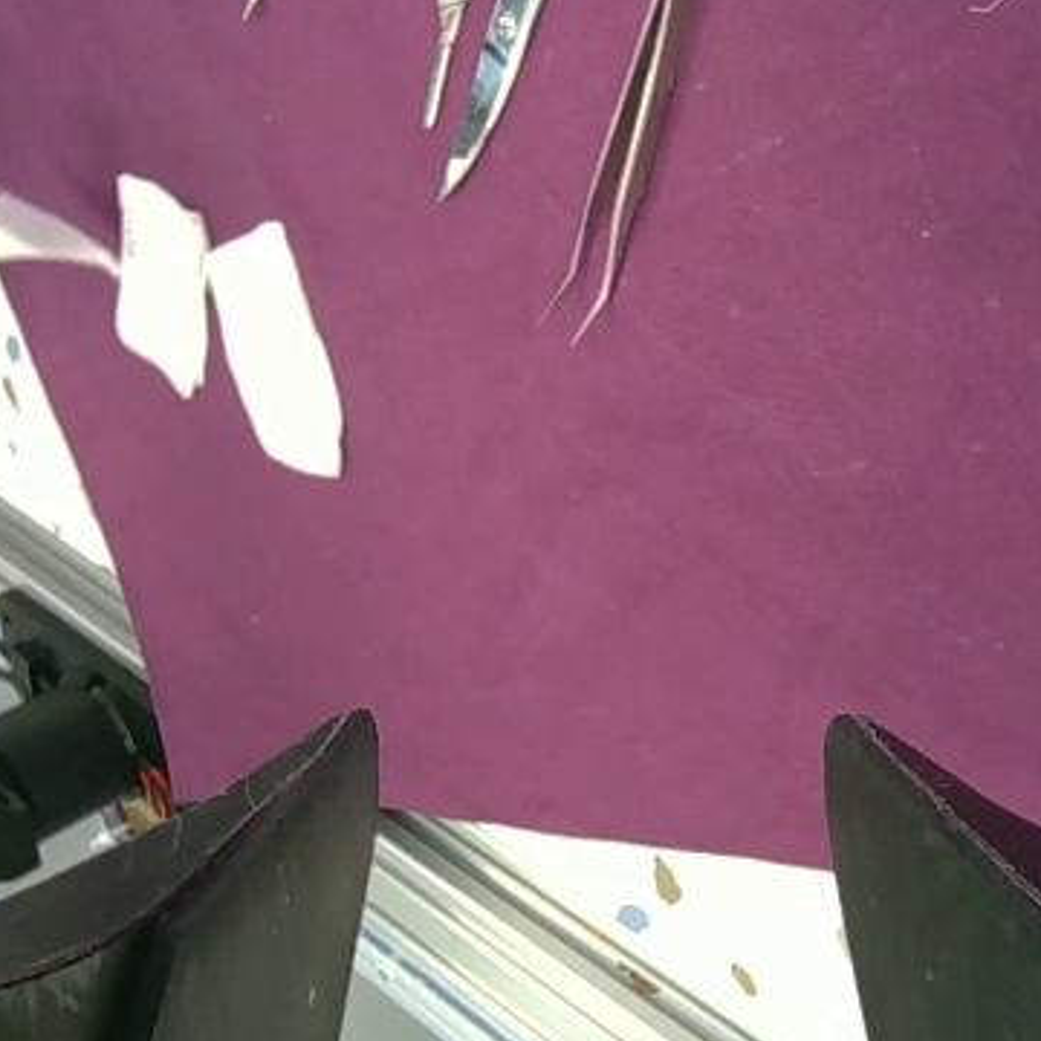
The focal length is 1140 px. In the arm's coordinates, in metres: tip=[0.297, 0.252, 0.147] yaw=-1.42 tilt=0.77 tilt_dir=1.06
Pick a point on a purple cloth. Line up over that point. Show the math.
Purple cloth: pixel (1033, 412)
Where the gripper would land: (981, 481)
Gap right in the image ≈ 0.009 m
Gap up in the image ≈ 0.017 m
Image right, in the arm's axes = (cos(yaw), sin(yaw)) = (cos(-1.42), sin(-1.42)) = (0.150, -0.989)
Image up, in the arm's axes = (-sin(yaw), cos(yaw)) = (0.989, 0.150)
Move = gap right × image right + gap up × image up = 0.009 × (0.150, -0.989) + 0.017 × (0.989, 0.150) = (0.018, -0.006) m
Goal = tip + move = (0.297, 0.252) + (0.018, -0.006) = (0.315, 0.246) m
Length of the move = √(0.018² + (-0.006)²) = 0.019 m
Lined up before moving (within 0.02 m)? 0.019 < 0.02, so yes
